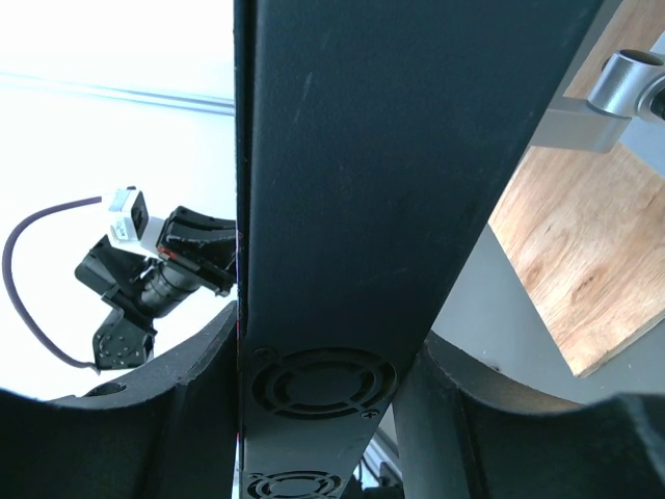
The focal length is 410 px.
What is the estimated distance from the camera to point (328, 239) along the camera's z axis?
0.223ft

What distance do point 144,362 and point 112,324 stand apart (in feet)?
0.206

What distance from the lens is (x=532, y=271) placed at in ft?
1.419

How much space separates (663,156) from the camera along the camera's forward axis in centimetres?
30.1

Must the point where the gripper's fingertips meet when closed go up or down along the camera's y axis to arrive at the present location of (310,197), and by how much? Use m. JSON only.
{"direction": "up", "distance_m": 0.029}

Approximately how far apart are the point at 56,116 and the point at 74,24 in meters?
0.218

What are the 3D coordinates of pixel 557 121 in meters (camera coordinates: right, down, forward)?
(0.153, -0.090, 0.274)

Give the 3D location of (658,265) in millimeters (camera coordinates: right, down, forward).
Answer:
(246, 10, 303)

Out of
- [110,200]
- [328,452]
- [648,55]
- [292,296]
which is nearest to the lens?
[328,452]

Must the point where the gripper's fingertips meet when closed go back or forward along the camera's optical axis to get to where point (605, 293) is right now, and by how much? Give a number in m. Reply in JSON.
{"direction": "forward", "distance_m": 0.196}

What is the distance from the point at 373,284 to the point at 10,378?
113.9 centimetres

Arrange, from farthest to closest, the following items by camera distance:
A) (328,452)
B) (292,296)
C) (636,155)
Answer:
(636,155) → (292,296) → (328,452)

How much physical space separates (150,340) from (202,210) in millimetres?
487

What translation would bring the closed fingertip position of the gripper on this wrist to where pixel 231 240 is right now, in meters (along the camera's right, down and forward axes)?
(-0.108, -0.034, 0.302)

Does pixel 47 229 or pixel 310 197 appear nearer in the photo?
pixel 310 197

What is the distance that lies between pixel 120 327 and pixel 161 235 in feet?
0.454

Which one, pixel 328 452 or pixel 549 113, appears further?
pixel 549 113

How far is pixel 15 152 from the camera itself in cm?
85.9

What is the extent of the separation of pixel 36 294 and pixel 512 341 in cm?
97.0

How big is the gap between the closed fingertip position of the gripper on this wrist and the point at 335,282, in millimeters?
75

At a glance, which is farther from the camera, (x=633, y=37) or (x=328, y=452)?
(x=633, y=37)

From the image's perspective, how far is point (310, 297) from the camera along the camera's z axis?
78 mm

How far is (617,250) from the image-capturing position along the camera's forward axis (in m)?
0.336

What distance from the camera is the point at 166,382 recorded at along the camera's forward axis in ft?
0.250

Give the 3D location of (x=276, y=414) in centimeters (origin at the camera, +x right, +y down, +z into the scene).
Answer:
(-0.6, 1.6, 4.1)

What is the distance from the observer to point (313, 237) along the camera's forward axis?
0.222 ft

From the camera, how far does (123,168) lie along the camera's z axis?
91.1 cm
